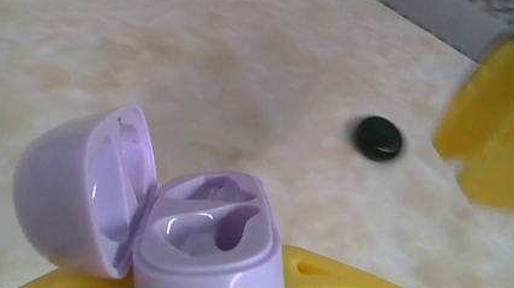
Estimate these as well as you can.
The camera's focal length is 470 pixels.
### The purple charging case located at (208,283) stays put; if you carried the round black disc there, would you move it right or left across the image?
Left.

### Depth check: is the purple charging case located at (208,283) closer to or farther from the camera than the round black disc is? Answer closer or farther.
Closer.

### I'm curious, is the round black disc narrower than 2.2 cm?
Nope.

